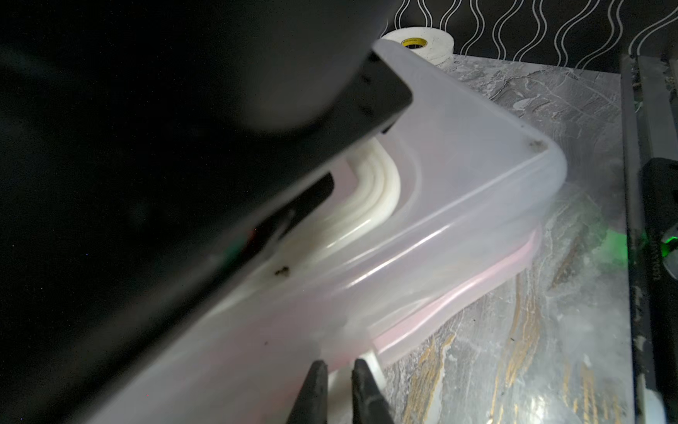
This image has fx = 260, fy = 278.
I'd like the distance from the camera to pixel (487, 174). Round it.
4 in

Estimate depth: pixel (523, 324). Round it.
7 in

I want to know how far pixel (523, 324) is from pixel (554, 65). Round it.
16 in

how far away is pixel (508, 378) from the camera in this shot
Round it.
6 in

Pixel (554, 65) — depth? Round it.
15 in

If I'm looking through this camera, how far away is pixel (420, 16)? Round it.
17 in

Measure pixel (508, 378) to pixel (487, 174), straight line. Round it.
5 in

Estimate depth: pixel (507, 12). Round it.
14 in

